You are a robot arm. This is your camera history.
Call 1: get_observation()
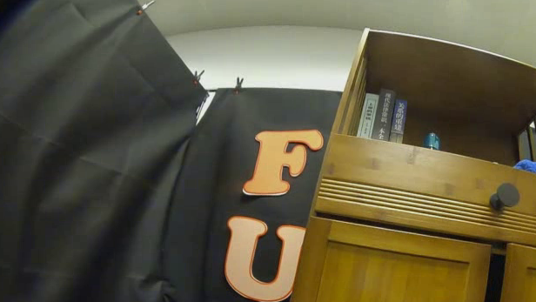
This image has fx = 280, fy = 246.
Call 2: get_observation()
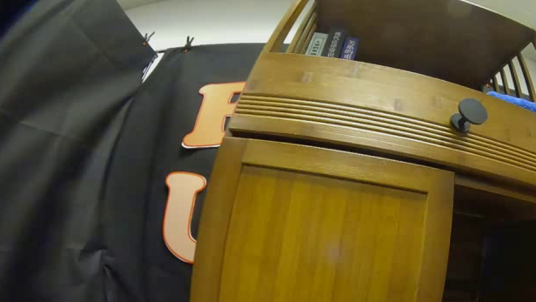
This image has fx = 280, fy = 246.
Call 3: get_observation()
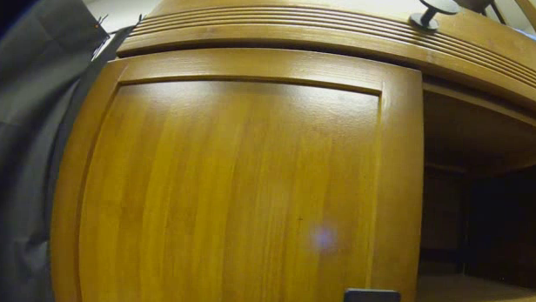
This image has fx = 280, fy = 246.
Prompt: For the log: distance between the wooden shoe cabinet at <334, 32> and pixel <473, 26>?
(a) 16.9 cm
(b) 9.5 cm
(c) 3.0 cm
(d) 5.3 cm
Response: (a) 16.9 cm

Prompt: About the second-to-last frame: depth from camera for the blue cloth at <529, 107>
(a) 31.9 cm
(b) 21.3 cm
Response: (a) 31.9 cm

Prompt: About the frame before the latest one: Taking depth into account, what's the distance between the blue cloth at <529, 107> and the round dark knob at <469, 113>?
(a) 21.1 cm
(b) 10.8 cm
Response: (a) 21.1 cm

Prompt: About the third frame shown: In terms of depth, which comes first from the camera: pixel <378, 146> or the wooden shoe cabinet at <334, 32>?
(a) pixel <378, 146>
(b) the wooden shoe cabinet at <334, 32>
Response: (a) pixel <378, 146>

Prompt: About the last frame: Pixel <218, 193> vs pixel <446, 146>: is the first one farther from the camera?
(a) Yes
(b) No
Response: (b) No

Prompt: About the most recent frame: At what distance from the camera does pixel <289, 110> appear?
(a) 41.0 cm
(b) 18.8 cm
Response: (b) 18.8 cm

